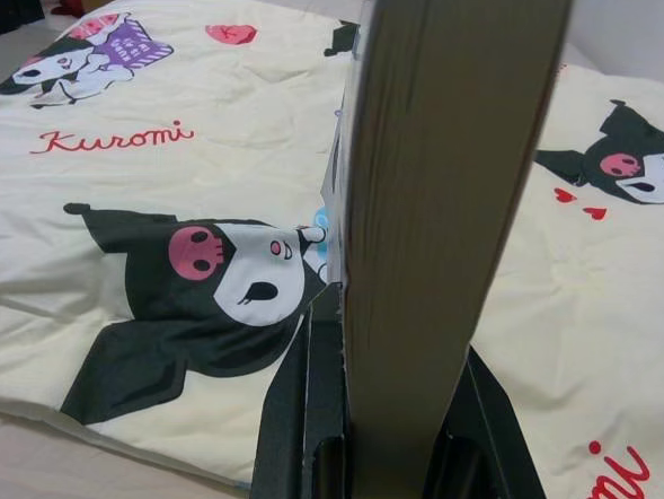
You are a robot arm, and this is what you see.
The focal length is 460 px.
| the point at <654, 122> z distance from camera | 55.8 cm |
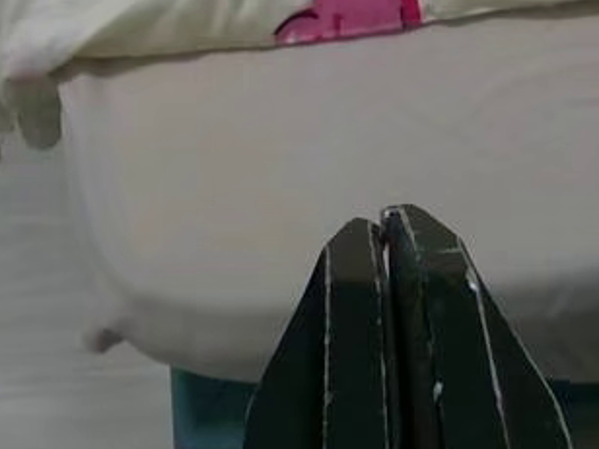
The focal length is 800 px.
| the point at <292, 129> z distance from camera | 36.7 cm |
